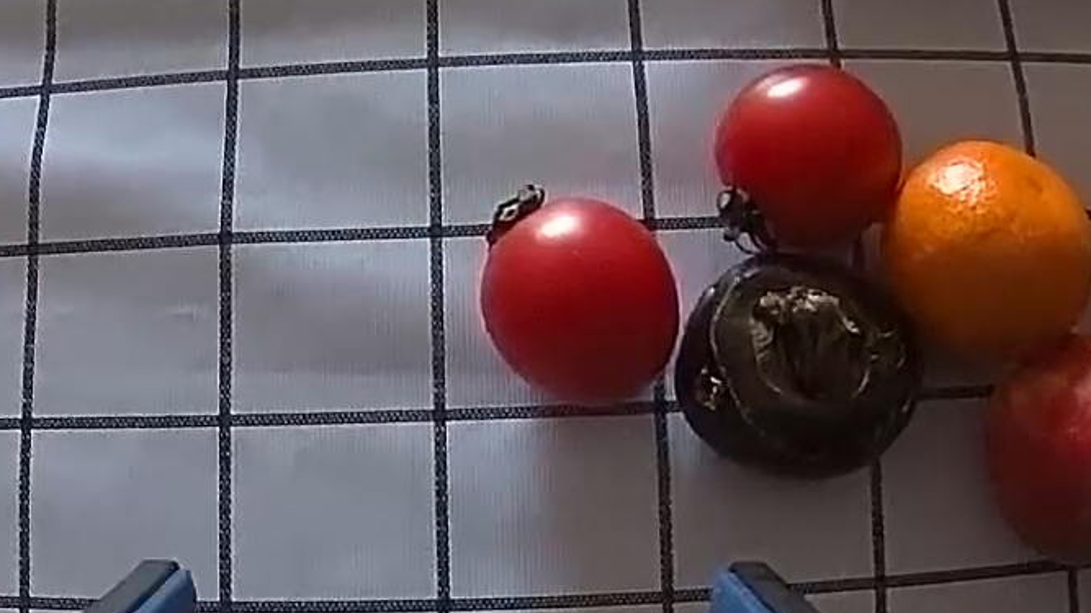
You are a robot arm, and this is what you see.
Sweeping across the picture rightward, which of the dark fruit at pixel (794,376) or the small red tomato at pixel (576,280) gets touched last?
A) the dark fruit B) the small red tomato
A) the dark fruit
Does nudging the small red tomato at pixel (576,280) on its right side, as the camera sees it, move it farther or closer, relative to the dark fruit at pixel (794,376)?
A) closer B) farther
B) farther
